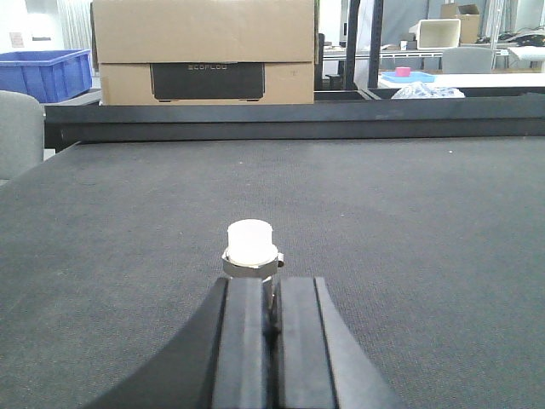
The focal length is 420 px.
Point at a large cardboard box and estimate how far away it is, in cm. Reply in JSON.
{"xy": [204, 34], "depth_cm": 86.1}
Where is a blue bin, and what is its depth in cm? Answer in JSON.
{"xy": [43, 72], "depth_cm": 125.8}
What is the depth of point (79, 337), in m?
0.328
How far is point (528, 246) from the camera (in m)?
0.448
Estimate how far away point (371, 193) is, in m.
0.604
